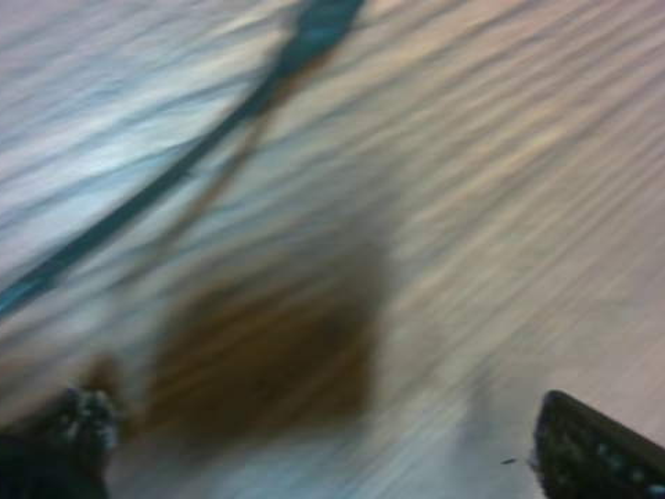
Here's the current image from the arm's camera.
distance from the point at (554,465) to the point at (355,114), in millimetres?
Straight line: 92 millimetres.
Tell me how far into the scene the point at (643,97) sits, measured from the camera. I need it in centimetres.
14.2 centimetres, roughly.
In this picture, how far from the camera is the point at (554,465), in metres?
Maybe 0.089 metres.
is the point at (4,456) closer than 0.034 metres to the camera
no
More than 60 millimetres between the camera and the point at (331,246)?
yes
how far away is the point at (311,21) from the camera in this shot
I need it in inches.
I'd estimate 4.5 inches.
